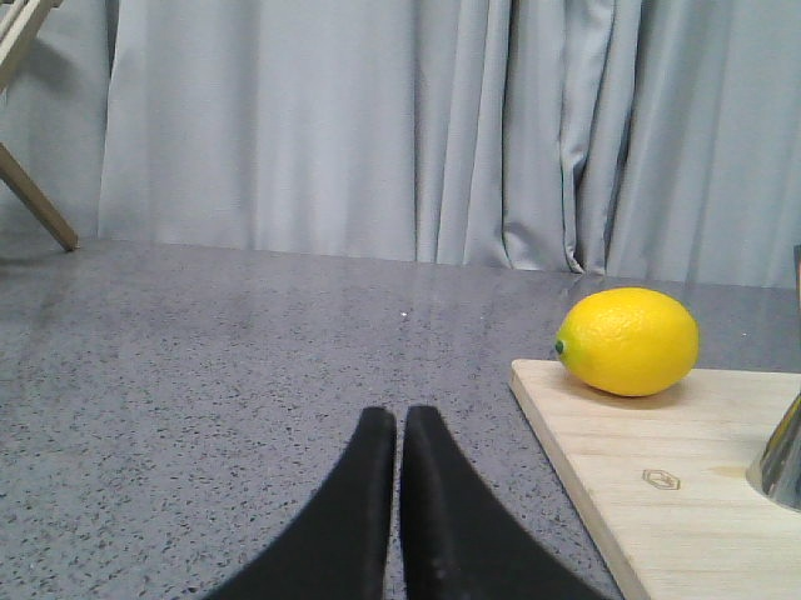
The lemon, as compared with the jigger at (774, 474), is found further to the left in the image.
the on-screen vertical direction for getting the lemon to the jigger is down
